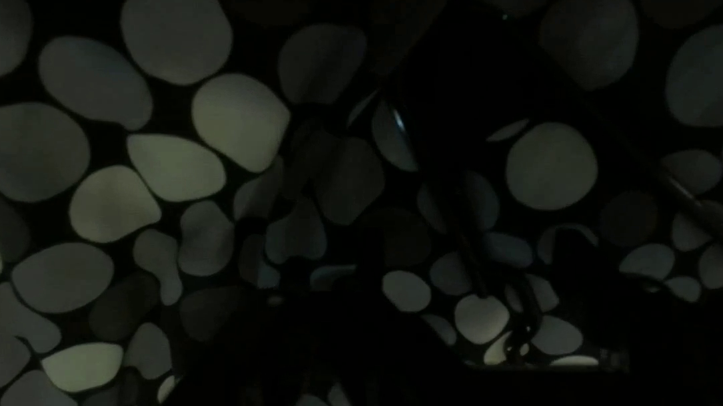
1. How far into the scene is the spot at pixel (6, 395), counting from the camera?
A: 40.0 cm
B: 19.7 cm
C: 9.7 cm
B
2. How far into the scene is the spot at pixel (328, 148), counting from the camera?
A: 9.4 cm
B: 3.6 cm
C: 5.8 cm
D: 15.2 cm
D
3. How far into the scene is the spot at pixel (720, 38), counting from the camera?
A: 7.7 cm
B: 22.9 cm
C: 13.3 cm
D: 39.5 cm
C
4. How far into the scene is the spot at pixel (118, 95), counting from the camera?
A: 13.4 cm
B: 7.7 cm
A
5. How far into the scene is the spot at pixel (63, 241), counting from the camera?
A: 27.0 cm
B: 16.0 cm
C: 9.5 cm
B
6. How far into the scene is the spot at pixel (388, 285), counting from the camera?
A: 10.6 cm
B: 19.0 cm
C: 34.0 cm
B
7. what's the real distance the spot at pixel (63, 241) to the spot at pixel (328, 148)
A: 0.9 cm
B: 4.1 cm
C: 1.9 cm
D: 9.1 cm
D
